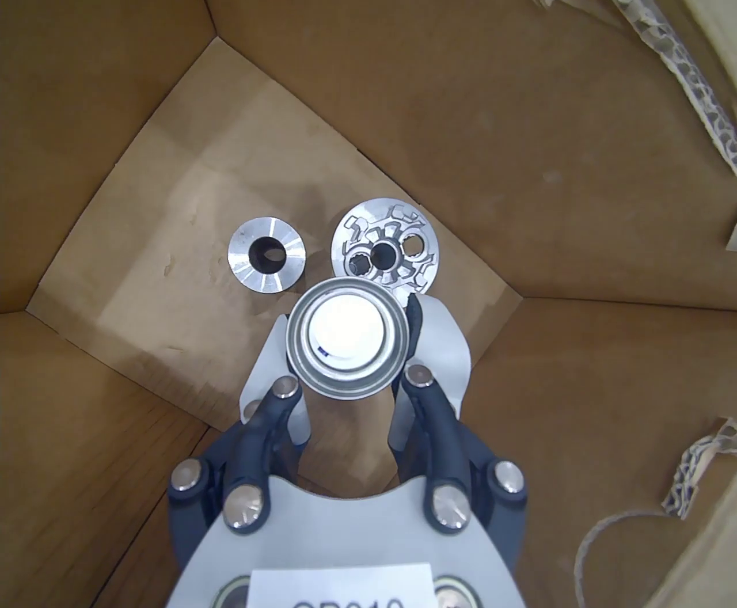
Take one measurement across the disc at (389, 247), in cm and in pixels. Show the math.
Real span ~ 6.9 cm
Endpoints: (338, 225), (437, 267)
Apparent span = sqrt((437 - 338)**2 + (267 - 225)**2) = 108 px
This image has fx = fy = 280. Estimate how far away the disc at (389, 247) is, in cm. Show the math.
Distance from the camera = focal length * real span / apparent span = 280 * 6.9 / 108 = 17.9 cm
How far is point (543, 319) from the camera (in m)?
0.194
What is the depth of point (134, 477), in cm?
13.2
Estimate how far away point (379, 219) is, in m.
0.173
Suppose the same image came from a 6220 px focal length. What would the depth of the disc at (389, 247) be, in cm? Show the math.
Distance from the camera = focal length * real span / apparent span = 6220 * 6.9 / 108 = 397.4 cm
